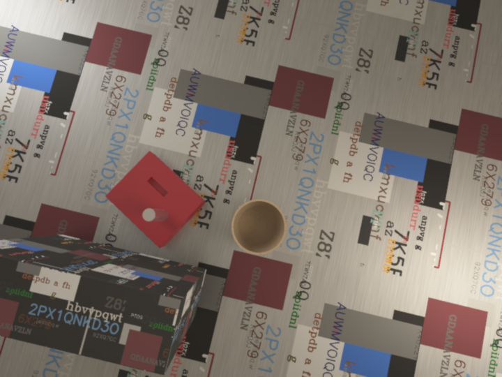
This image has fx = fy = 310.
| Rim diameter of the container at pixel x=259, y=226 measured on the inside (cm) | 4.4 |
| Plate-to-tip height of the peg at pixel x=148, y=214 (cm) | 4.0 |
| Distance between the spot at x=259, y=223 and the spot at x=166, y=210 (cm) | 8.7 |
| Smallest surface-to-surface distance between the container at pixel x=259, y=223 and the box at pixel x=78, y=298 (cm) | 4.1 |
